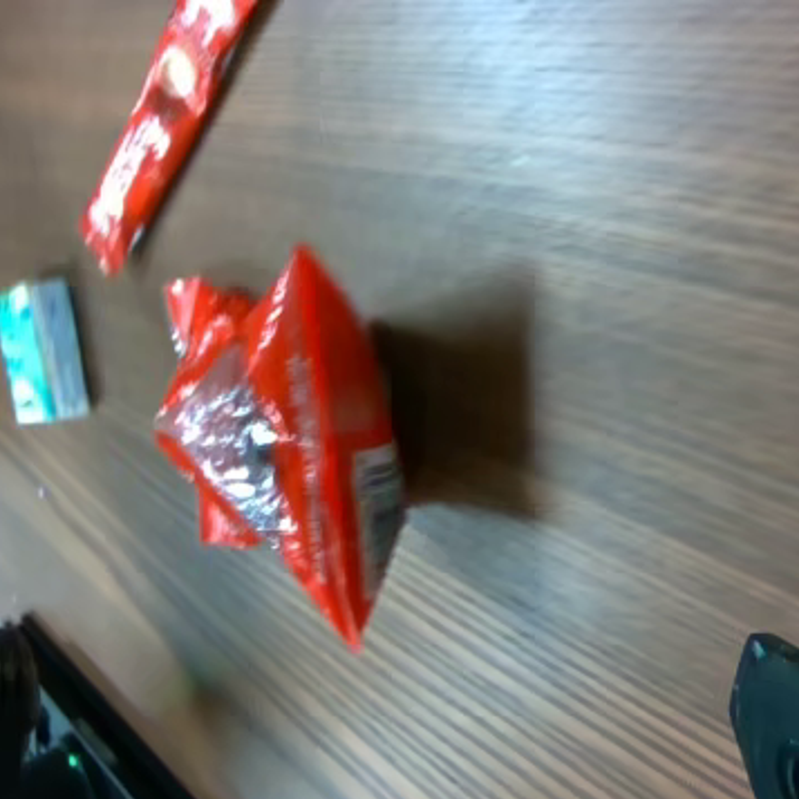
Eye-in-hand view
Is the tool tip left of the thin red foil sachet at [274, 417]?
No.

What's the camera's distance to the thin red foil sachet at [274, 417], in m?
About 0.194m.

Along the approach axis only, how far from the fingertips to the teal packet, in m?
About 0.283m.

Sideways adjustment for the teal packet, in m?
Left 0.182m.

